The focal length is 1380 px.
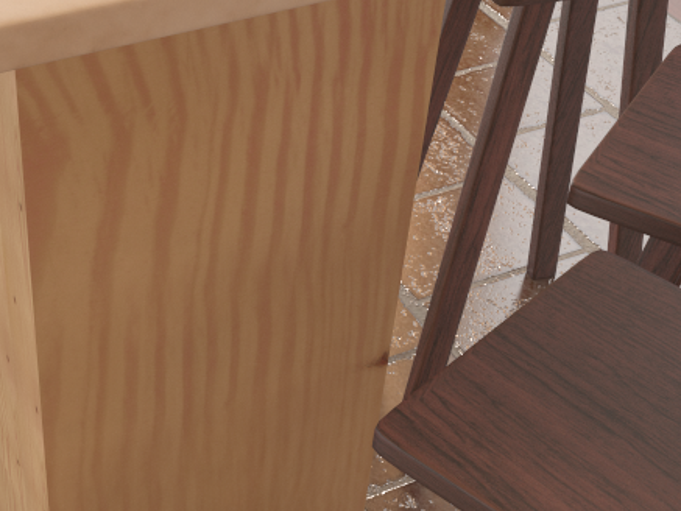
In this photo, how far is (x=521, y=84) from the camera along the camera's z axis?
2.18 m

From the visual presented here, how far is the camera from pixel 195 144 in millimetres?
1612

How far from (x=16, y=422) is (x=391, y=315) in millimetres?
553

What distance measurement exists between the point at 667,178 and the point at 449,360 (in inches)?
41.5

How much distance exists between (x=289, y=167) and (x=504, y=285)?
1.20 meters

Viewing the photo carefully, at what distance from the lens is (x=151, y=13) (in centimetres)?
105

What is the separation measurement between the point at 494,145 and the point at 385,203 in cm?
44

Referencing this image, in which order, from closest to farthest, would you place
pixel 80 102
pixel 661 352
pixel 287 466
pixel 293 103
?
pixel 661 352 < pixel 80 102 < pixel 293 103 < pixel 287 466

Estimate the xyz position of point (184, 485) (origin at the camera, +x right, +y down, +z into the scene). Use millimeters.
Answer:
(-225, 332, 1972)

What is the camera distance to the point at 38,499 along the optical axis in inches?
74.6

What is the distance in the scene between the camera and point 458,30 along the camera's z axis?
92.3 inches

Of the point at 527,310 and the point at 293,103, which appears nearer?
the point at 527,310

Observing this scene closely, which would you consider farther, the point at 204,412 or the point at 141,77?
the point at 204,412

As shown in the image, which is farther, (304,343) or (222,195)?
(304,343)

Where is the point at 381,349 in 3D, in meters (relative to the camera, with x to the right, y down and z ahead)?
(0.06, 0.14, 2.02)

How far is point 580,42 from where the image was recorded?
8.07 feet

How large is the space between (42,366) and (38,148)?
0.32 metres

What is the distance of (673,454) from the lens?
1.28 meters

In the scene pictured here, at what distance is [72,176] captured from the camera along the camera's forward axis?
1545 mm

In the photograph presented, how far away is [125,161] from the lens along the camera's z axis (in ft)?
5.16

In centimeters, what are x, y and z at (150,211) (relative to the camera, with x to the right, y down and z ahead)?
(-23, -5, 163)

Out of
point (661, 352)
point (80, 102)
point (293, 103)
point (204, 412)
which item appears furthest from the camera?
point (204, 412)

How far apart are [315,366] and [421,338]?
0.51m
